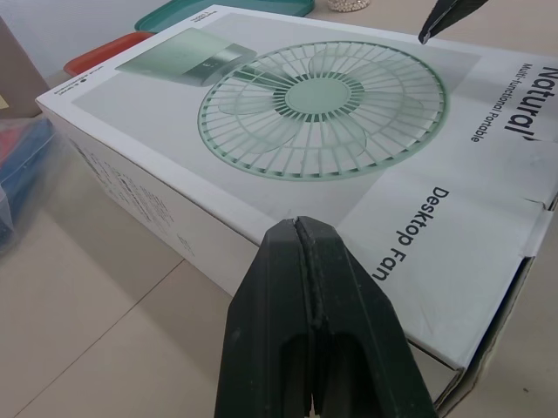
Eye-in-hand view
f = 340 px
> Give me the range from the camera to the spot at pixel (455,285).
The camera is 9.0 centimeters from the spot at pixel (455,285).
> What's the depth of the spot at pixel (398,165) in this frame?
12.1 centimeters from the camera.
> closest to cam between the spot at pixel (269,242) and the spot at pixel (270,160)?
It's the spot at pixel (269,242).
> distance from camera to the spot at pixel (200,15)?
About 25.9 centimeters.
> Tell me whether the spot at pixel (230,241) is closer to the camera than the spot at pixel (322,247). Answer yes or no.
no
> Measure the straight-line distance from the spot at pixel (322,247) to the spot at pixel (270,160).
I'd say 6.1 centimeters.
